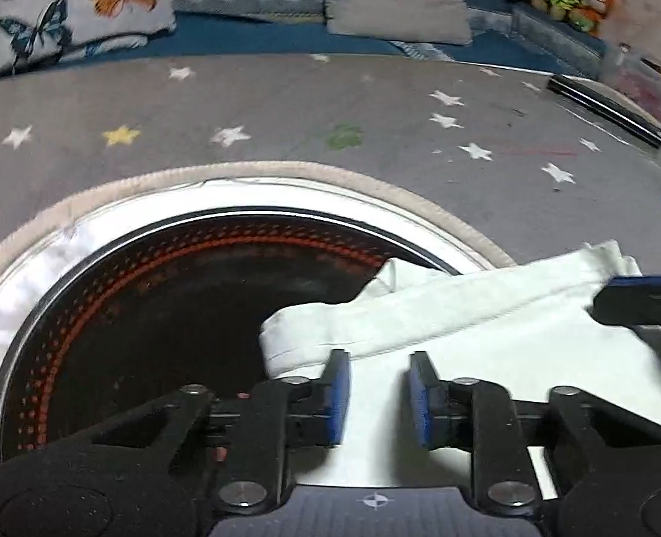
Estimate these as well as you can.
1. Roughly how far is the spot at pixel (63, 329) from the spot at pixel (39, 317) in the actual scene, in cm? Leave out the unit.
1.5
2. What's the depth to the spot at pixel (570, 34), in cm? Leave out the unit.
150.5
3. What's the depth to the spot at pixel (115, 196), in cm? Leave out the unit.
23.5
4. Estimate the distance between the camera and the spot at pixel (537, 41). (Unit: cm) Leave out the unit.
167.1
